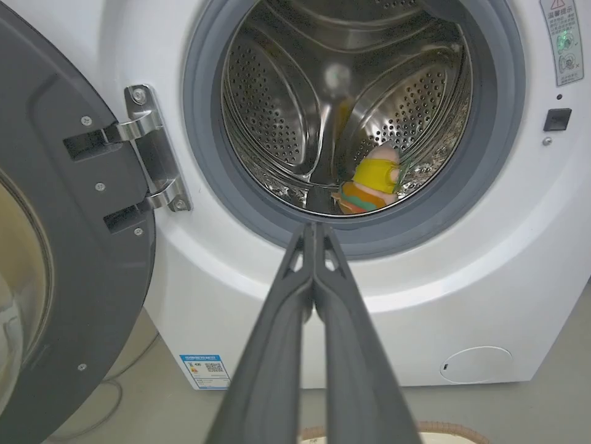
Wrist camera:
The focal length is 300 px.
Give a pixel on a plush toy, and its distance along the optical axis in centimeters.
(373, 185), 56.5 cm
